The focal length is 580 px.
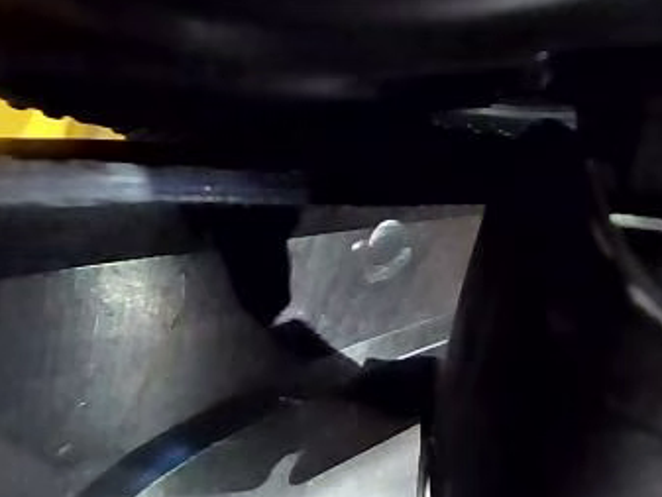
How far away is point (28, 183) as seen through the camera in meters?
0.064

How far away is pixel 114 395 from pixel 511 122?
64mm

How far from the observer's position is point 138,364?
83 millimetres

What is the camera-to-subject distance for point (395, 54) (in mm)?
52

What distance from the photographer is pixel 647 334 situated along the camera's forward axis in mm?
50

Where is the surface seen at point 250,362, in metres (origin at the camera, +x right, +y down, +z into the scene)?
(-0.013, 0.018, 0.092)

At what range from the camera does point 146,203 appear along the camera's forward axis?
0.070 meters

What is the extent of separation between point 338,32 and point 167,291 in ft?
0.149

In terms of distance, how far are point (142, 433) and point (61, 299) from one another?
0.98 inches

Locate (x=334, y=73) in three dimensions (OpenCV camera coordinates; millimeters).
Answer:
(0, -16, 55)

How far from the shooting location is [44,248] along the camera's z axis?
70mm

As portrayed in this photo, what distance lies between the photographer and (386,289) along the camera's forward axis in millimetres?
99

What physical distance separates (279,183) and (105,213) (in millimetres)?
21

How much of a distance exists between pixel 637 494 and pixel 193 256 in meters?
0.060

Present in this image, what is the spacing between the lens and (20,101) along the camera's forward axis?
66mm

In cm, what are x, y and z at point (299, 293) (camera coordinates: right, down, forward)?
(-0.5, 0.7, 9.1)

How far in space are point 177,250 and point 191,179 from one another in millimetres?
12

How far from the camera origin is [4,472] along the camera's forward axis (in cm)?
7.9
